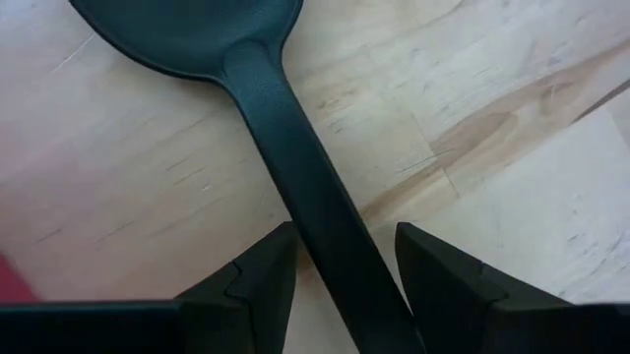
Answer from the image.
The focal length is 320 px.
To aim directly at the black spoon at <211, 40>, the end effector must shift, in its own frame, up.
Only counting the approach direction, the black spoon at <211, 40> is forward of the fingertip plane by 0.6 cm.
